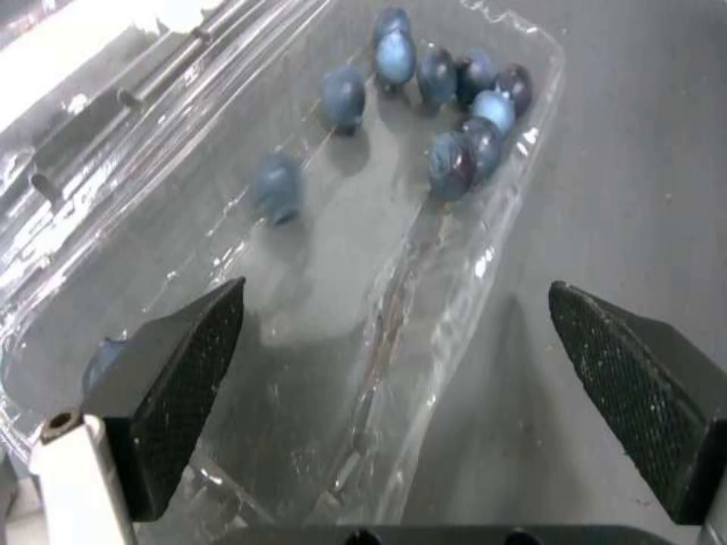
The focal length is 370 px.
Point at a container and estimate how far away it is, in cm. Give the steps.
Position in the image: (367, 288)
Edge pixels: (67, 168), (472, 336)
Apparent span = √((472 - 67)² + (336 - 168)²) = 438 px
True span ≈ 16.6 cm
Depth = focal length · true span / apparent span = 370 · 16.6 / 438 = 14.0 cm
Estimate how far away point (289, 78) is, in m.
0.179
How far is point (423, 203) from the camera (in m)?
0.154
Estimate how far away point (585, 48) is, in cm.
21.4
